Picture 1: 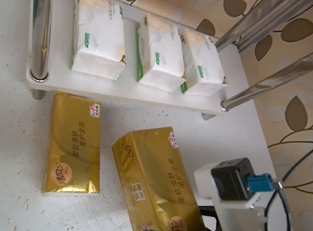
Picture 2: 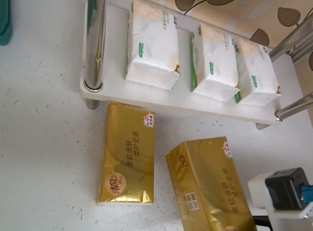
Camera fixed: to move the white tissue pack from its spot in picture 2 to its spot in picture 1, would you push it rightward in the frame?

no

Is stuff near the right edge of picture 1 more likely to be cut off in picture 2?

yes

